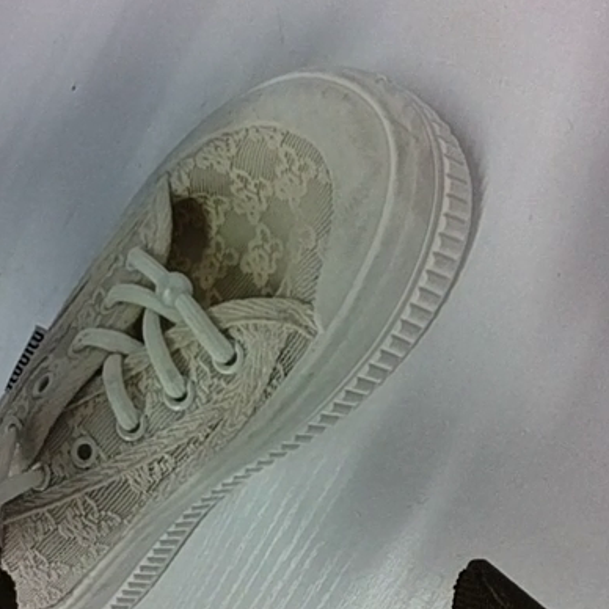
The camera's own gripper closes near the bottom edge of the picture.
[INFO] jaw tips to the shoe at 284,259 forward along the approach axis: 7 cm
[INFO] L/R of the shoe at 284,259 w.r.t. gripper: right
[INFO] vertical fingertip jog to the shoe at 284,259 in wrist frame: 4 cm up
